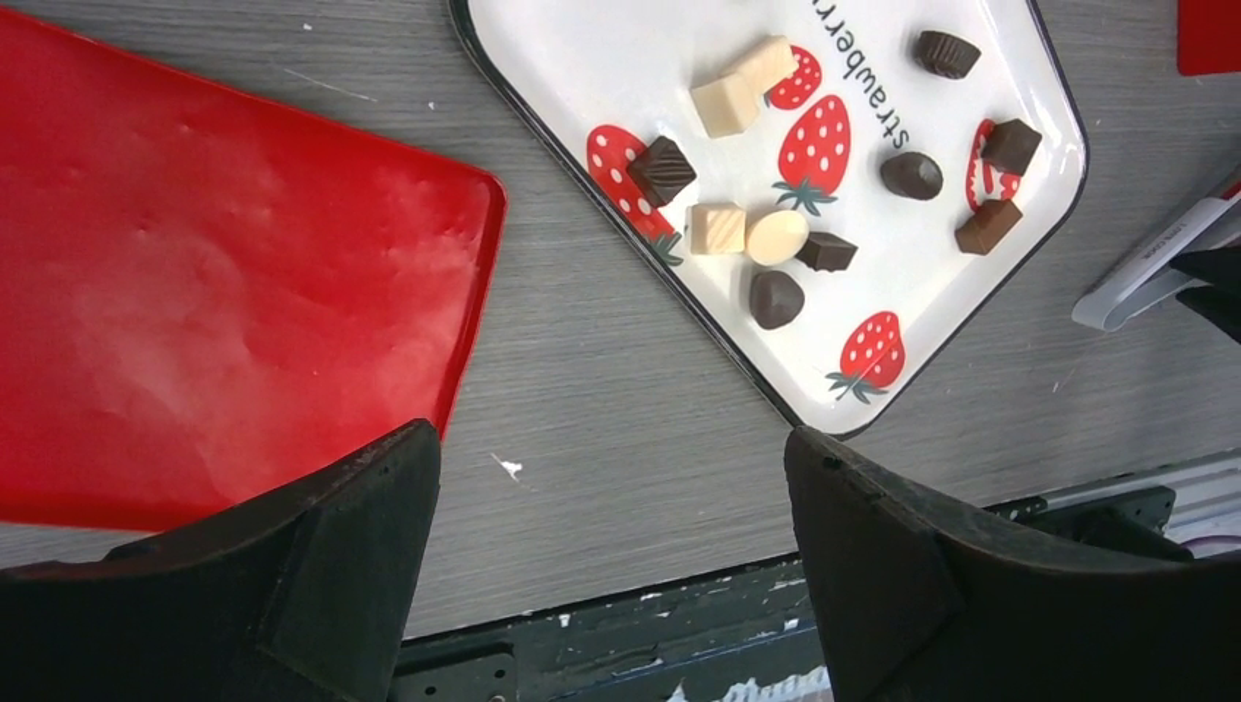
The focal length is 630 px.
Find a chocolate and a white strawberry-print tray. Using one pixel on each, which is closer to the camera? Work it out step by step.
Chocolate: at (910, 174), depth ≈ 35.7 cm
White strawberry-print tray: at (596, 65), depth ≈ 29.9 cm
Comparison: 29.9 < 35.7
Answer: white strawberry-print tray
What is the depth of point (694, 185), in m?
0.33
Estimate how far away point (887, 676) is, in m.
0.09
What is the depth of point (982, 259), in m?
0.41
